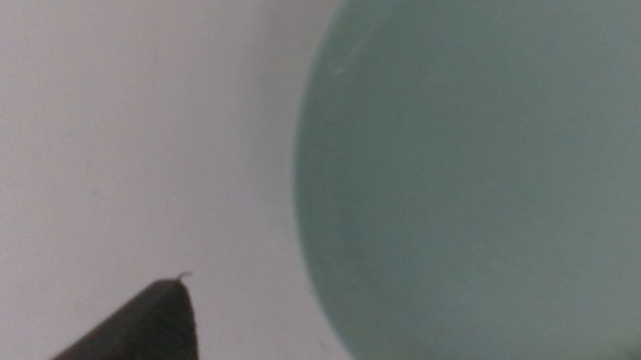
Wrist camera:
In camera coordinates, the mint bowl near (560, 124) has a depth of 23.6 centimeters.
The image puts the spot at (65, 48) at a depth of 21.9 centimeters.
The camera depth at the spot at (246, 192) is 23.1 centimeters.
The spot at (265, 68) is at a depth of 22.5 centimeters.
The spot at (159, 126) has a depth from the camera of 22.5 centimeters.
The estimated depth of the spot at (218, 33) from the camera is 22.2 centimeters.
